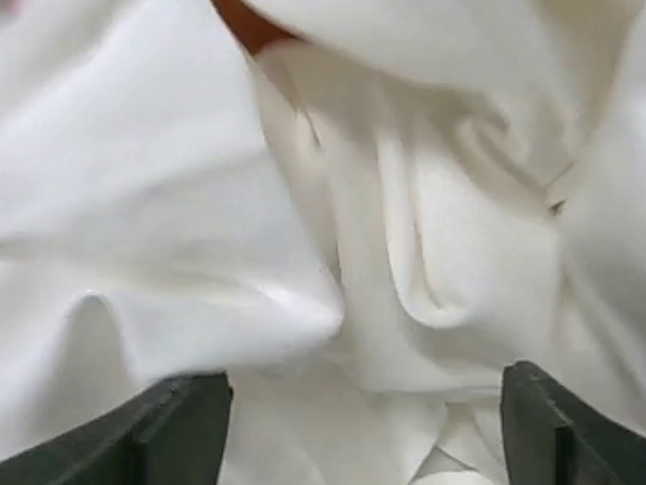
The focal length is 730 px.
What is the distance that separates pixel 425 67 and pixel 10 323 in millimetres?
91

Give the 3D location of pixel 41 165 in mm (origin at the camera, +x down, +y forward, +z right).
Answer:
(-13, 132, -49)

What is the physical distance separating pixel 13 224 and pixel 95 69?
0.101ft

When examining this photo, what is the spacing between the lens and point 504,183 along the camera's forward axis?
0.16m

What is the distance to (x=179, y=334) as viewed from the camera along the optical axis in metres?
0.13

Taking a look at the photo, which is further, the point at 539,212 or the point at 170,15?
the point at 539,212

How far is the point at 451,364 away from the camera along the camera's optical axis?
16.8 centimetres

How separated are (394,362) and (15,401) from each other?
0.261 feet

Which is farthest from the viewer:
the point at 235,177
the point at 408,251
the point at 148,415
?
the point at 408,251

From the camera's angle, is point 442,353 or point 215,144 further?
point 442,353

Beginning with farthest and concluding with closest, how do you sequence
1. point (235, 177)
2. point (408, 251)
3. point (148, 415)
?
point (408, 251)
point (235, 177)
point (148, 415)

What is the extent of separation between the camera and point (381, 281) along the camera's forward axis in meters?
0.16

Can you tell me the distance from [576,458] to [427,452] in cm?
10.2

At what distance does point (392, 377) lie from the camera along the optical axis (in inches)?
6.68

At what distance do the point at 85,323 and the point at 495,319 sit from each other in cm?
8.5

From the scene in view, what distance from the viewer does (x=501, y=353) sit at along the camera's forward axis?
0.540 ft

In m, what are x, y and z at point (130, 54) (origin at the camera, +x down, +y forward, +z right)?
(-0.032, 0.130, -0.033)

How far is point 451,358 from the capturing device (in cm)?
16.8

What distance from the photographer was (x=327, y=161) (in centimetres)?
16.0

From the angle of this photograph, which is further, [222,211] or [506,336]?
[506,336]

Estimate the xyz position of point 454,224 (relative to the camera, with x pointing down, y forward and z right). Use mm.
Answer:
(-4, 158, 29)

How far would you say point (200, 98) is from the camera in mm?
129

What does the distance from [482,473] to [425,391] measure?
1.28 inches
